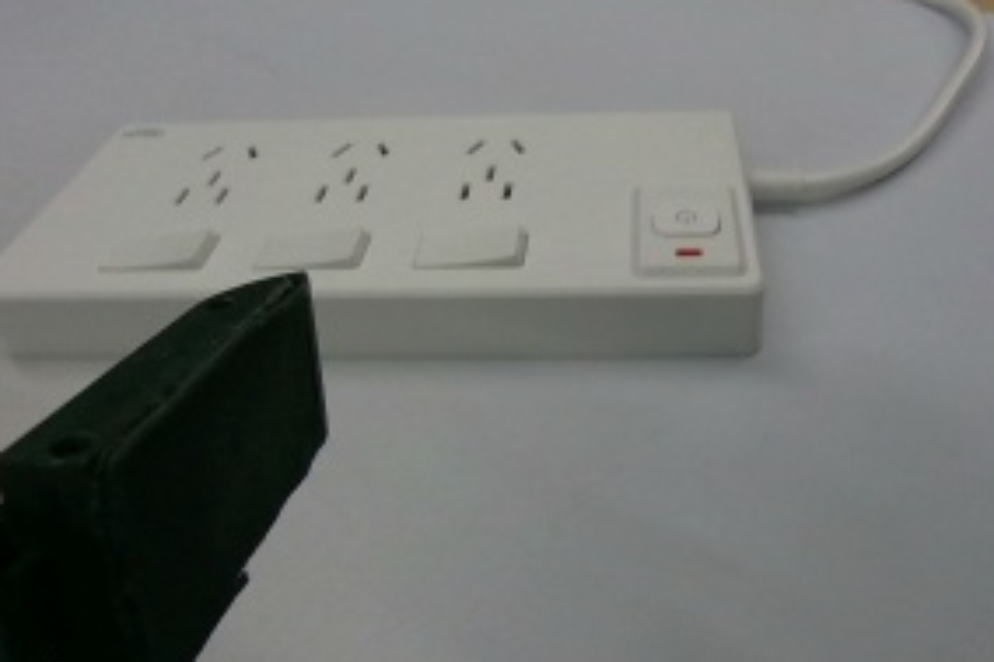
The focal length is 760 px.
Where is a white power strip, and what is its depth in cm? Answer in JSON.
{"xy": [491, 236], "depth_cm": 20.7}
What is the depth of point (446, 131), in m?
0.251
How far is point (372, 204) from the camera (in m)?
0.223
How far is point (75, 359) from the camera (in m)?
0.214
